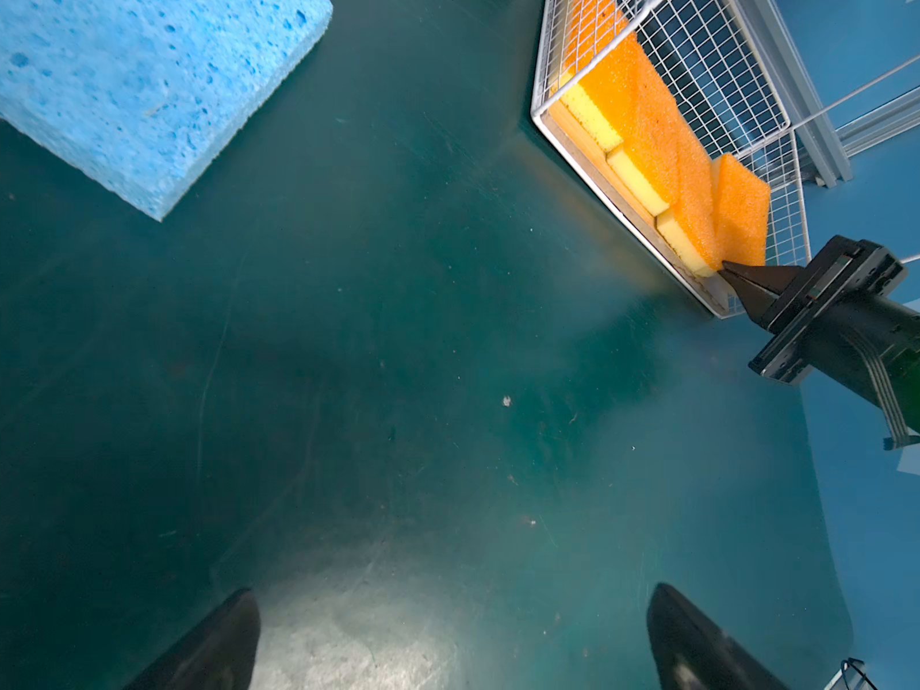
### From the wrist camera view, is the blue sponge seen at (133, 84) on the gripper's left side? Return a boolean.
True

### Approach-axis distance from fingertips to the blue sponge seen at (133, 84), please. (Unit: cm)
8.1 cm

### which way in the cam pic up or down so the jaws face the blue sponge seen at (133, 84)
Up

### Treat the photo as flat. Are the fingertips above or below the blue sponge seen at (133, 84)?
Below

